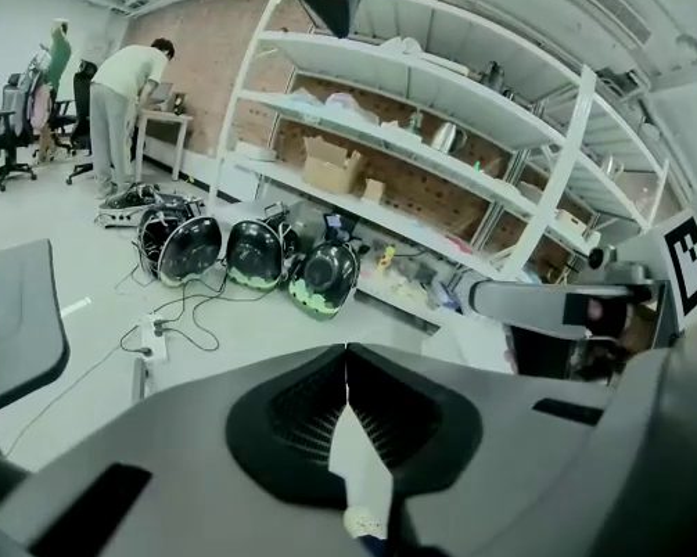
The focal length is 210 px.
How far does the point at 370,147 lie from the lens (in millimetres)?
1519

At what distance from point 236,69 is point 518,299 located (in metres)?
2.824

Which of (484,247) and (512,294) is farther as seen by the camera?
(484,247)

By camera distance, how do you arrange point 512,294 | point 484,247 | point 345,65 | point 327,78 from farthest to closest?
1. point 484,247
2. point 327,78
3. point 345,65
4. point 512,294

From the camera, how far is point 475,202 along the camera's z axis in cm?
154.6

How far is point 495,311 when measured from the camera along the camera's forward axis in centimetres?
12.4

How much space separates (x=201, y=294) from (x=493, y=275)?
5.245 ft

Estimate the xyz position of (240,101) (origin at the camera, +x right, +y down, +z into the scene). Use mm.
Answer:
(-1091, -1741, 1525)

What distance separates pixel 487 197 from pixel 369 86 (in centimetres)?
129.9

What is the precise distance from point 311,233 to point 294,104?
2.531 ft

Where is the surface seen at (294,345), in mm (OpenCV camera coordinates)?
(-248, 317, 963)

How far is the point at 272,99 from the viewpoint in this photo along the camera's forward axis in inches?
36.58

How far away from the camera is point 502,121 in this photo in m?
0.878

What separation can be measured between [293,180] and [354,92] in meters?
1.057

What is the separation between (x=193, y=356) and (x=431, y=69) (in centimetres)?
168.1

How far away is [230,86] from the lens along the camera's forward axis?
149.2cm

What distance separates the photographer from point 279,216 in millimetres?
1100

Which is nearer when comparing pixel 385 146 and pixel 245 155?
pixel 245 155

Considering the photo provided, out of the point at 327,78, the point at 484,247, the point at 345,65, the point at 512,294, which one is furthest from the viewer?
the point at 484,247

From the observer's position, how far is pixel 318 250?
1.073 metres

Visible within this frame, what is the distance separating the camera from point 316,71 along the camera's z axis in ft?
4.026

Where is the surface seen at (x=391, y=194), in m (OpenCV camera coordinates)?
(0.368, -0.700, 1.669)
